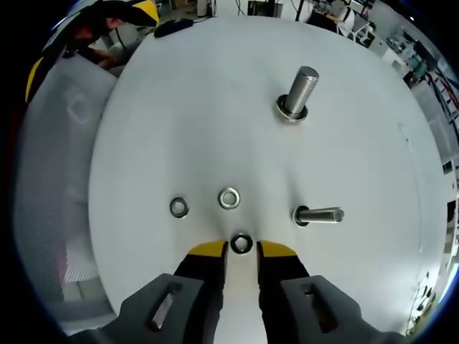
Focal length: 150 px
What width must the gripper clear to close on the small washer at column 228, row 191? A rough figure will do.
I'd put it at 18mm.

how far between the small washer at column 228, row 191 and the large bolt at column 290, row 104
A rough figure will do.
About 103mm.

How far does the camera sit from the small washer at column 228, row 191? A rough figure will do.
Its depth is about 132mm.

